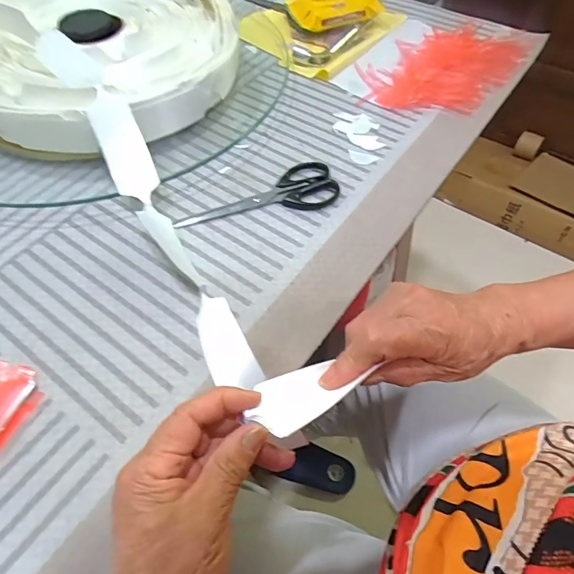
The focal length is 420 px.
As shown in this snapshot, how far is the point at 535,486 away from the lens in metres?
0.263

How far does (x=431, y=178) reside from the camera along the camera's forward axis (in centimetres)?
44.7

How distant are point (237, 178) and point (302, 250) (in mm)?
123

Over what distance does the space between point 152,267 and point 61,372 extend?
0.117 metres

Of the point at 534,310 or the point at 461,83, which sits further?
the point at 461,83

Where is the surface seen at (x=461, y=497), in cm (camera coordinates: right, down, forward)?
(12.3, 14.8, 29.3)

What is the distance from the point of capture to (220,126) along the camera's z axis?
50.2 cm

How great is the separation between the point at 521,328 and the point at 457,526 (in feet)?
0.450

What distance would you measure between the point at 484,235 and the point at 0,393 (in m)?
1.618

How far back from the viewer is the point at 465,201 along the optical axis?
1.360 m

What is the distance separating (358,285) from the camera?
38.6 centimetres

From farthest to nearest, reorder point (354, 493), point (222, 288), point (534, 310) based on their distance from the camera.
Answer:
point (354, 493) → point (222, 288) → point (534, 310)

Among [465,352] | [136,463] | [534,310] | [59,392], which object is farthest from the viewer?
[59,392]

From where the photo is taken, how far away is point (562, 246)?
1.283 m

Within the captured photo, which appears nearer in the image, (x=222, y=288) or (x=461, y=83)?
(x=222, y=288)

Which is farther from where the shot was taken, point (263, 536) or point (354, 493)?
point (354, 493)

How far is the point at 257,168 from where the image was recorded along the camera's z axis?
18.15 inches

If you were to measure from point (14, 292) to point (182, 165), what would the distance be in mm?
211

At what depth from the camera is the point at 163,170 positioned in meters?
0.462

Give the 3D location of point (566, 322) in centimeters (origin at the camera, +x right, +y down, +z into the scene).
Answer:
(19.2, 2.4, 28.5)

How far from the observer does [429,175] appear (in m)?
0.449

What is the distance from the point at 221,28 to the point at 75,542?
530 mm

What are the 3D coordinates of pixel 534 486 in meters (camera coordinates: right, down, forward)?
(0.157, 0.126, 0.263)
